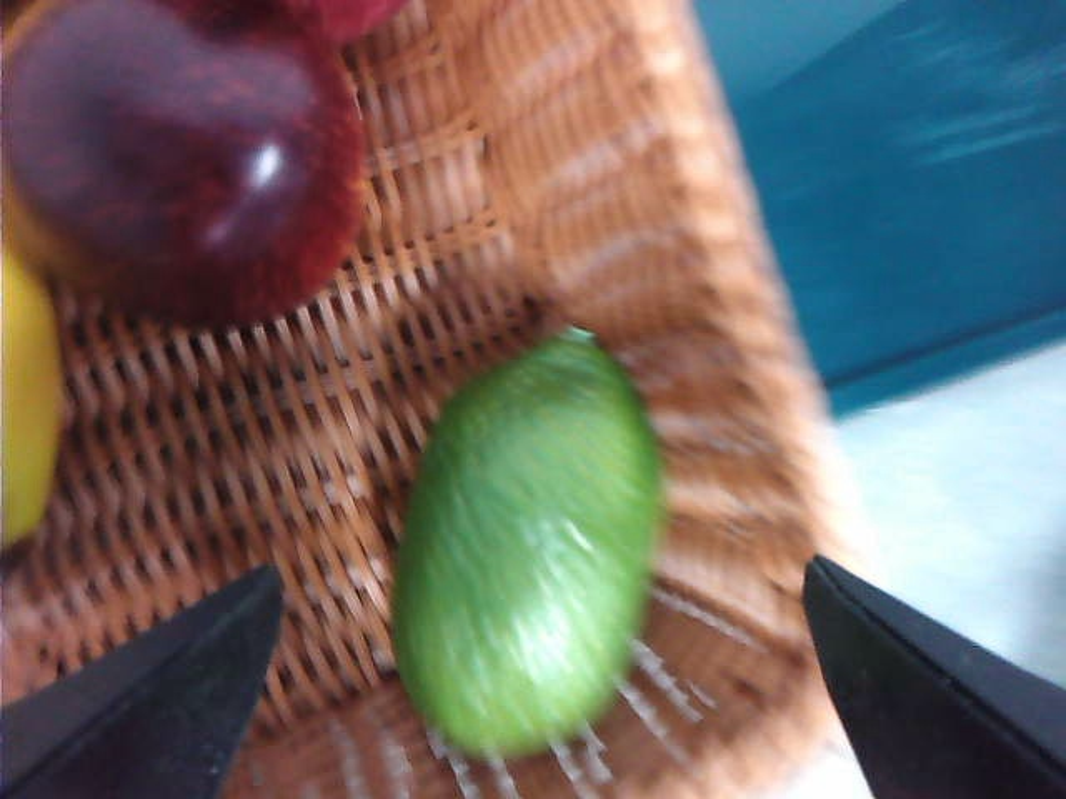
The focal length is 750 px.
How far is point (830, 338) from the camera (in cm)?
22.7
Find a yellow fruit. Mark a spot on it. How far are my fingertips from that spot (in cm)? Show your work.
Where the fingertips would meet: at (551, 582), depth ≈ 12.3 cm
Yellow fruit: at (22, 410), depth ≈ 14.1 cm
Ahead = object depth - fingertip depth = 14.1 - 12.3 = 1.8 cm
Right of the fingertips ≈ -9.8 cm
Down from the fingertips ≈ -2.8 cm
Straight-line distance = √(ahead² + right² + down²) = √(1.8² + (-9.8)² + (-2.8)²) = 10.3 cm
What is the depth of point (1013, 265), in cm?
24.3
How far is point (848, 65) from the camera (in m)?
0.229
